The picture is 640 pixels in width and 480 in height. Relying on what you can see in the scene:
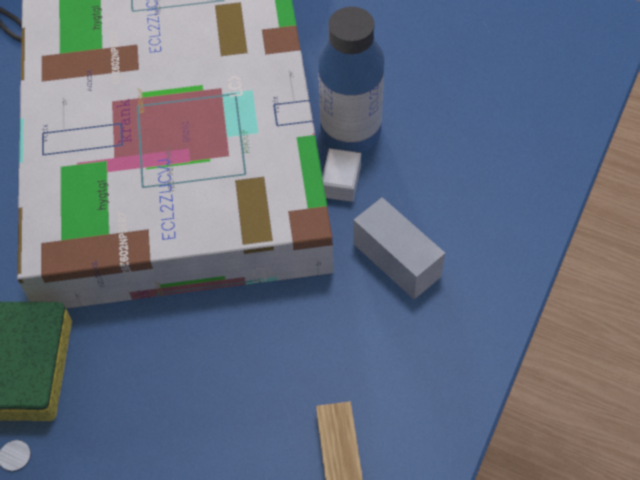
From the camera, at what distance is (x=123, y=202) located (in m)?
0.680

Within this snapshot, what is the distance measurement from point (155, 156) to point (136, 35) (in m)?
0.113

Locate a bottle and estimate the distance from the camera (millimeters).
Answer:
[351, 82], 686 millimeters

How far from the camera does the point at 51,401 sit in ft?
2.099

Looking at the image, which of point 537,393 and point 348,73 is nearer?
point 348,73

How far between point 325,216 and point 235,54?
15.5cm

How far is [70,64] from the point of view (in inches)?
29.27

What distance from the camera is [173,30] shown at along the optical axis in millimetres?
758

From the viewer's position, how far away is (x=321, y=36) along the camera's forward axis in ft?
2.673

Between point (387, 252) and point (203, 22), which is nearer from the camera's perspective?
point (387, 252)

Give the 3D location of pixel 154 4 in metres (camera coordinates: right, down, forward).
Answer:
(-0.125, -0.177, 0.772)

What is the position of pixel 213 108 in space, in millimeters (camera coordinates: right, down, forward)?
(-75, -92, 719)

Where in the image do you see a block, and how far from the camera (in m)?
[398,248], 0.675 m

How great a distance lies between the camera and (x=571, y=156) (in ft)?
2.455

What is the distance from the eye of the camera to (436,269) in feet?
2.237

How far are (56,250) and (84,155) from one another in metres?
0.076

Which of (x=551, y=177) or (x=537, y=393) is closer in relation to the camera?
(x=551, y=177)

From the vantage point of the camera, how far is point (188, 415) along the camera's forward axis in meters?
0.651

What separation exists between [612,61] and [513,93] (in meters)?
0.085
